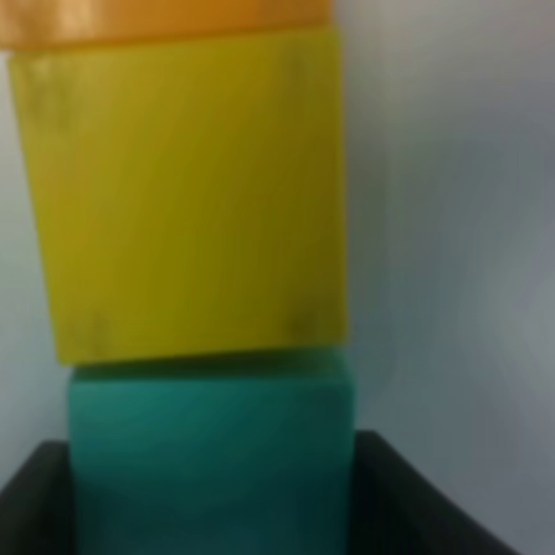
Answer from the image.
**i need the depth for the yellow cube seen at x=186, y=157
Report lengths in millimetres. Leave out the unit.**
102

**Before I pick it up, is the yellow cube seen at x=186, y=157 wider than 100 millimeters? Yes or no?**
No.

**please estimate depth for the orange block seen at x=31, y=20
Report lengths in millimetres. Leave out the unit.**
97

